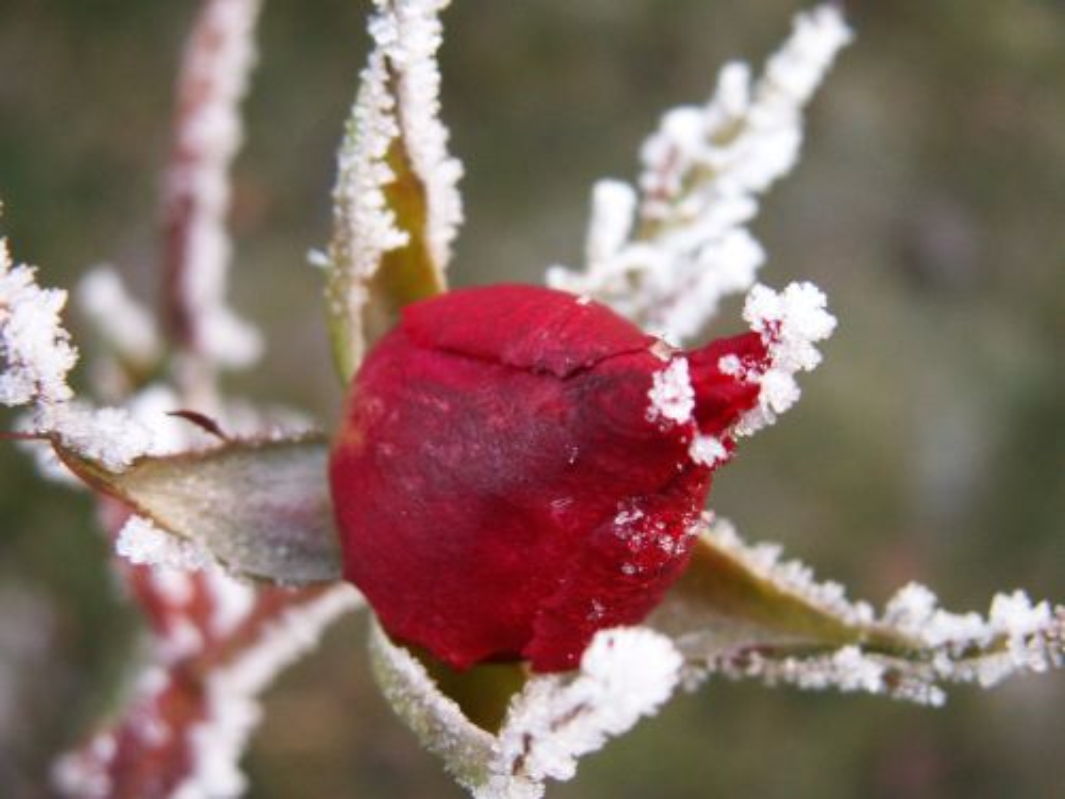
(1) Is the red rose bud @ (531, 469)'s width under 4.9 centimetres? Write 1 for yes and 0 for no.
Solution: 1
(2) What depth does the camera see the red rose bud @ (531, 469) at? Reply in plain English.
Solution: Its depth is about 9.2 centimetres.
